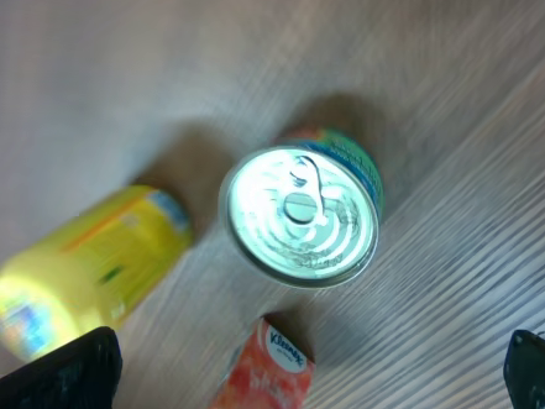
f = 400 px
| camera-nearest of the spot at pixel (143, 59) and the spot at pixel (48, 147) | the spot at pixel (143, 59) |
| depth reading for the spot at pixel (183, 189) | 0.243 metres |
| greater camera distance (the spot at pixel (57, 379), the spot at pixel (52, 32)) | the spot at pixel (52, 32) |
